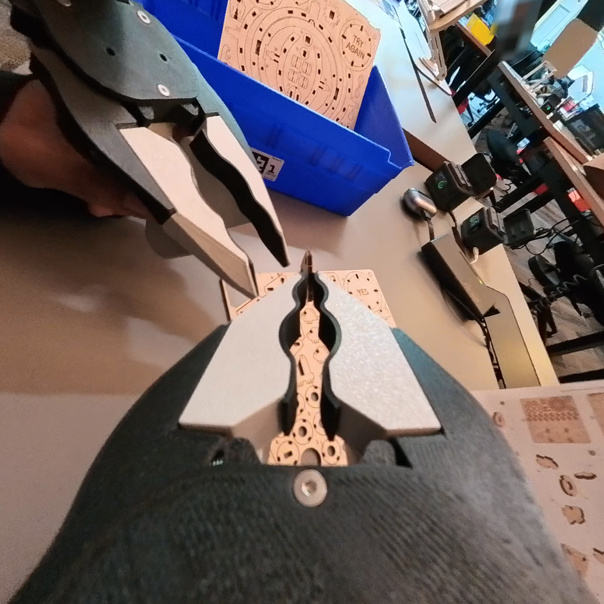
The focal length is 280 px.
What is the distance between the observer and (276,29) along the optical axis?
1.038ft

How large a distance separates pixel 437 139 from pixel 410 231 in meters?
0.341

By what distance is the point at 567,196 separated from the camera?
1.540 m

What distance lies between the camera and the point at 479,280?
15.95 inches

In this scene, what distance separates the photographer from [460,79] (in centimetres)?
334.8

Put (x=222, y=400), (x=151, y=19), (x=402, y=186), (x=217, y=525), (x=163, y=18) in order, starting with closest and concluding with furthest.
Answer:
(x=217, y=525)
(x=222, y=400)
(x=151, y=19)
(x=163, y=18)
(x=402, y=186)

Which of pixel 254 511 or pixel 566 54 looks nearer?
pixel 254 511

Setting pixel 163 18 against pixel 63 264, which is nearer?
pixel 63 264

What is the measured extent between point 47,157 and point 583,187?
2090 mm

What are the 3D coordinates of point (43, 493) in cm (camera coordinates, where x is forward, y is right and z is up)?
(14.5, -13.0, -9.7)

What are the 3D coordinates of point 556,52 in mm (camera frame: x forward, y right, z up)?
(1746, 1701, 1665)

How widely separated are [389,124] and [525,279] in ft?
8.641

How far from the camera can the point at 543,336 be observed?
71.84 inches

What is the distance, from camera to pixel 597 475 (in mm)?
200

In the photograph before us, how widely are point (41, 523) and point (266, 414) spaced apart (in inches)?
6.32

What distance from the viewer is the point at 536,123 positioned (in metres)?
1.733

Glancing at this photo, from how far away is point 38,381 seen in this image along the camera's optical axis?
162 mm

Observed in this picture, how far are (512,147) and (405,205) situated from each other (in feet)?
9.190

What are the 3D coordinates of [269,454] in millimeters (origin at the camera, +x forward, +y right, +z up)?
(198, -23, -108)

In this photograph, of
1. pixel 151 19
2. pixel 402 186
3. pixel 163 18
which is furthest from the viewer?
pixel 402 186

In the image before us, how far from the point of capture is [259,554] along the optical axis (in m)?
0.043

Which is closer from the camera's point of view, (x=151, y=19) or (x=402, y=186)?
(x=151, y=19)
